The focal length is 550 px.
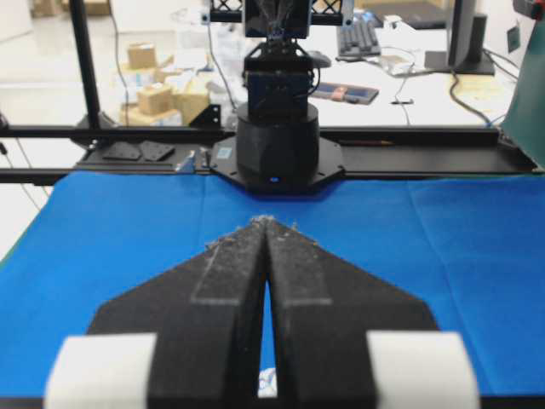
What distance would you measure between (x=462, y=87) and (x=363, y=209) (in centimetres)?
68.1

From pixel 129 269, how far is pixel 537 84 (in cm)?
64.8

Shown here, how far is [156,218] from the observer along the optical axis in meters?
0.71

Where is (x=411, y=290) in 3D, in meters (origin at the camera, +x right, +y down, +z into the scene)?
(0.151, 0.082, 0.587)

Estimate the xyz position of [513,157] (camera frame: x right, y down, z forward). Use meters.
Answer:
(0.394, -0.091, 0.891)

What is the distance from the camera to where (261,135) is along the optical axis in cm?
75.5

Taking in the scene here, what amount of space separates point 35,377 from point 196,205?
0.31 m

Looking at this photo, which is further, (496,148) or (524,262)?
(496,148)

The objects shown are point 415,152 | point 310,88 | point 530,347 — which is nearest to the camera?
point 530,347

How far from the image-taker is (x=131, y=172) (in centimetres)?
82.3

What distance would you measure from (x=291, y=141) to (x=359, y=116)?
384 mm

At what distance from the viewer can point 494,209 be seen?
28.55 inches

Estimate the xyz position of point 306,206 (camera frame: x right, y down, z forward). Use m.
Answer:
(0.050, -0.009, 0.734)

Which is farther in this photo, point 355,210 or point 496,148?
point 496,148

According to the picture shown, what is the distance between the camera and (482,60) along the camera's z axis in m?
1.46

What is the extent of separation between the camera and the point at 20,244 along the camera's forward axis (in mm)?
664

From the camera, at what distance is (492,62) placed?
144.3cm

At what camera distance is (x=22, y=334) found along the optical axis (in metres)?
0.53

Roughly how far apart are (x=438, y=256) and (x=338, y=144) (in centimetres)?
35.0

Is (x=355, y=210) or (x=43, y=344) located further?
(x=355, y=210)

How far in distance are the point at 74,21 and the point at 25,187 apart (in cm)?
27.9

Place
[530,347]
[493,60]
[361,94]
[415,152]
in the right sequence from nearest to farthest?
[530,347] < [415,152] < [361,94] < [493,60]

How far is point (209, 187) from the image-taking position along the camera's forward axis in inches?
30.58
